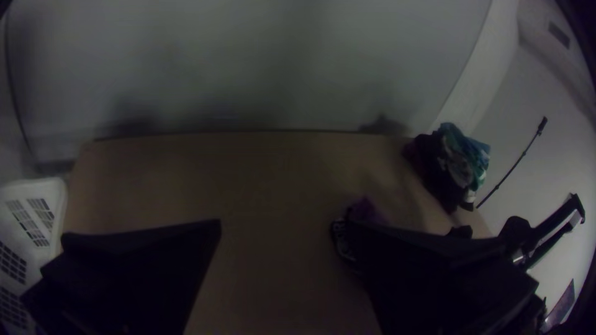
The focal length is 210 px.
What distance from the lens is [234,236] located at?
324mm

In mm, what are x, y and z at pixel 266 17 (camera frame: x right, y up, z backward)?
(-41, 367, -411)

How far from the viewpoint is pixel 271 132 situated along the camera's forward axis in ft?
1.80

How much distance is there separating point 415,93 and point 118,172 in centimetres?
110.7

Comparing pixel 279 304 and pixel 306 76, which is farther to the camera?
pixel 306 76

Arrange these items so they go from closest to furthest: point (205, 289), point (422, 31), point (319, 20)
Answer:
point (205, 289) < point (319, 20) < point (422, 31)

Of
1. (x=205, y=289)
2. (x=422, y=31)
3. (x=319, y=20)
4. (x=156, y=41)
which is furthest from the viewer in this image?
(x=422, y=31)

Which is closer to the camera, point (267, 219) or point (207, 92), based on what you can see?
point (267, 219)

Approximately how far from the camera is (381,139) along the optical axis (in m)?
0.71

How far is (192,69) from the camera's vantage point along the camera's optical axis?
0.45 m

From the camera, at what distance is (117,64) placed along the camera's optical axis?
34.4 centimetres

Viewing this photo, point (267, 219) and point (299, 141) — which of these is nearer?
point (267, 219)

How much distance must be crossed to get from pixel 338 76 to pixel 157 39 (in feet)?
1.75

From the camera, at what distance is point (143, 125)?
50.3 centimetres

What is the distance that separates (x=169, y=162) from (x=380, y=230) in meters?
0.41

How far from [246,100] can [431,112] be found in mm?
1036

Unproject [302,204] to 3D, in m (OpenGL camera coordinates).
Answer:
(0.036, -0.063, -0.407)

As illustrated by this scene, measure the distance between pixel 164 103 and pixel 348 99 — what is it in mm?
599

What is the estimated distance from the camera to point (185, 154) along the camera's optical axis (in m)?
0.42

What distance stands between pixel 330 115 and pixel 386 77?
10.72 inches

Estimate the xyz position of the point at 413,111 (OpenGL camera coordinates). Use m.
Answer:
(0.658, 0.304, -0.906)

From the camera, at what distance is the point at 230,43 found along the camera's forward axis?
1.430 ft

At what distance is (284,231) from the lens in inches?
13.97
